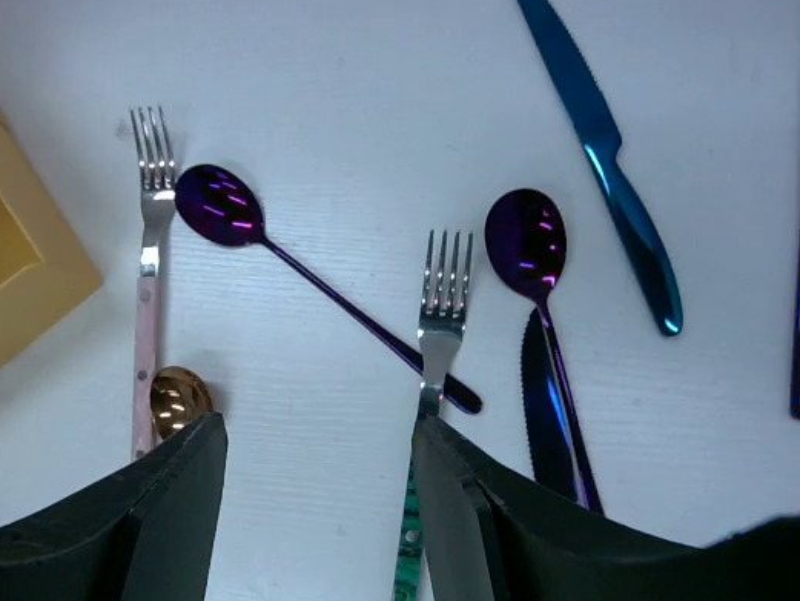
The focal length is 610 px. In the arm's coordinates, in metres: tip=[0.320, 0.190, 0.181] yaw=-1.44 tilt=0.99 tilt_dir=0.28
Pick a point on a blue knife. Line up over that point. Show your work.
Blue knife: pixel (605, 146)
Where the gripper would land: (397, 421)
Gap right in the picture ≈ 0.110 m
Gap up in the picture ≈ 0.139 m
Picture right, in the arm's axes = (cos(yaw), sin(yaw)) = (cos(-1.44), sin(-1.44)) = (0.130, -0.991)
Picture up, in the arm's axes = (-sin(yaw), cos(yaw)) = (0.991, 0.130)
Move = gap right × picture right + gap up × picture up = 0.110 × (0.130, -0.991) + 0.139 × (0.991, 0.130) = (0.152, -0.091) m
Target = tip + move = (0.320, 0.190) + (0.152, -0.091) = (0.472, 0.099) m
Distance to move = √(0.152² + (-0.091)²) = 0.177 m
Lined up before the move (within 0.02 m)? 0.177 ≥ 0.02, so no
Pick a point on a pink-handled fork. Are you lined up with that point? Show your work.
Pink-handled fork: pixel (148, 285)
Where the gripper would land: (397, 421)
Gap right in the picture ≈ -0.143 m
Gap up in the picture ≈ 0.079 m
Picture right, in the arm's axes = (cos(yaw), sin(yaw)) = (cos(-1.44), sin(-1.44)) = (0.130, -0.991)
Picture up, in the arm's axes = (-sin(yaw), cos(yaw)) = (0.991, 0.130)
Move = gap right × picture right + gap up × picture up = -0.143 × (0.130, -0.991) + 0.079 × (0.991, 0.130) = (0.060, 0.152) m
Target = tip + move = (0.320, 0.190) + (0.060, 0.152) = (0.380, 0.342) m
Distance to move = √(0.060² + 0.152²) = 0.163 m
Lined up (within 0.02 m)? 0.163 ≥ 0.02, so no
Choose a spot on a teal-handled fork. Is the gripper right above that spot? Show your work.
Teal-handled fork: pixel (439, 322)
Where the gripper would land: (397, 421)
Gap right in the picture ≈ 0.023 m
Gap up in the picture ≈ 0.051 m
Picture right, in the arm's axes = (cos(yaw), sin(yaw)) = (cos(-1.44), sin(-1.44)) = (0.130, -0.991)
Picture up, in the arm's axes = (-sin(yaw), cos(yaw)) = (0.991, 0.130)
Move = gap right × picture right + gap up × picture up = 0.023 × (0.130, -0.991) + 0.051 × (0.991, 0.130) = (0.054, -0.016) m
Target = tip + move = (0.320, 0.190) + (0.054, -0.016) = (0.374, 0.174) m
Distance to move = √(0.054² + (-0.016)²) = 0.056 m
Lined up (within 0.02 m)? 0.056 ≥ 0.02, so no
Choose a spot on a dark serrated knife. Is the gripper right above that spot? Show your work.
Dark serrated knife: pixel (536, 423)
Where the gripper would land: (397, 421)
Gap right in the picture ≈ 0.069 m
Gap up in the picture ≈ -0.001 m
Picture right, in the arm's axes = (cos(yaw), sin(yaw)) = (cos(-1.44), sin(-1.44)) = (0.130, -0.991)
Picture up, in the arm's axes = (-sin(yaw), cos(yaw)) = (0.991, 0.130)
Move = gap right × picture right + gap up × picture up = 0.069 × (0.130, -0.991) + (-0.001) × (0.991, 0.130) = (0.008, -0.069) m
Target = tip + move = (0.320, 0.190) + (0.008, -0.069) = (0.328, 0.121) m
Distance to move = √(0.008² + (-0.069)²) = 0.069 m
Lined up (within 0.02 m)? 0.069 ≥ 0.02, so no
